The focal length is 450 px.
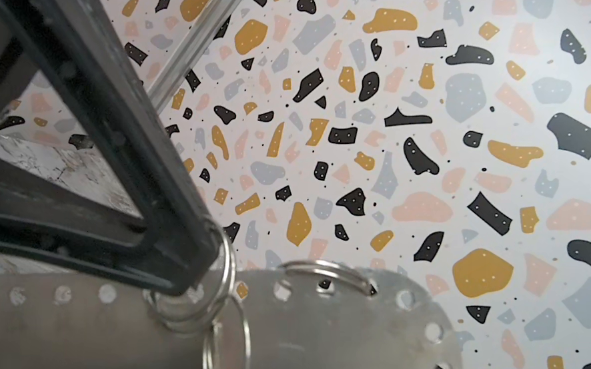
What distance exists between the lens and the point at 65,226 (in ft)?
0.29

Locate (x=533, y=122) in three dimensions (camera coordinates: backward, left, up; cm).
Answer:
(-61.7, -28.9, 7.2)

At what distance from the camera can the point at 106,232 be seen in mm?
91

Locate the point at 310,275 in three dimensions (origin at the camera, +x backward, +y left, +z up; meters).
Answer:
(-0.123, -0.003, -0.023)

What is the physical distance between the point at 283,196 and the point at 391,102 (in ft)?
0.70

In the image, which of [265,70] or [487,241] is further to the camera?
[265,70]

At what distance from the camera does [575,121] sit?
1.973ft

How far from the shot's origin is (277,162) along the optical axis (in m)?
0.75

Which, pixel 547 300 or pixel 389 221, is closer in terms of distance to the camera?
pixel 547 300

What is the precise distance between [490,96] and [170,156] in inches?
24.34

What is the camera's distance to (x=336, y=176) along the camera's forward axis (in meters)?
0.71

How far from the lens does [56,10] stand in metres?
0.07

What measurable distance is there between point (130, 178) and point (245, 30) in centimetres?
76.7

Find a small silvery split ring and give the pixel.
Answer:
(182, 309)

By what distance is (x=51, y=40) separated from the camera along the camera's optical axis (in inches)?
2.91

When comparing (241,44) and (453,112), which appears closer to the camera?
(453,112)

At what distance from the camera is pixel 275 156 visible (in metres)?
0.75

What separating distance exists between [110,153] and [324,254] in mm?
631
